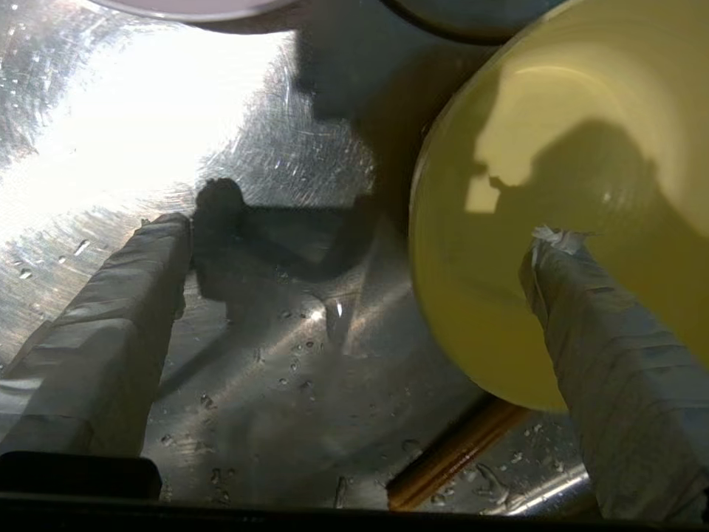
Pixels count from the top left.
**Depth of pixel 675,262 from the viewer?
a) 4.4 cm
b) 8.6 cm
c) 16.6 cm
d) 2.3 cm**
c)

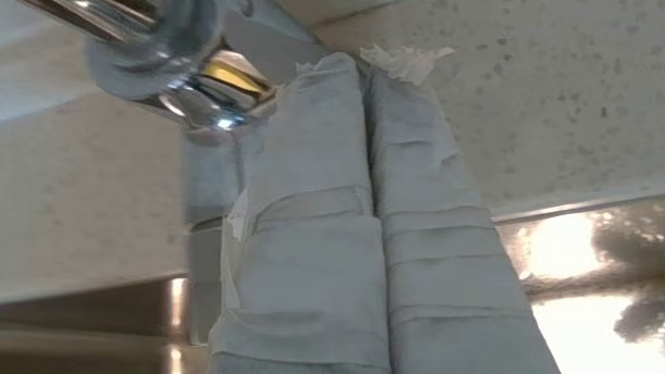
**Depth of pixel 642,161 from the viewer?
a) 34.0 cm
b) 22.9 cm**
b)

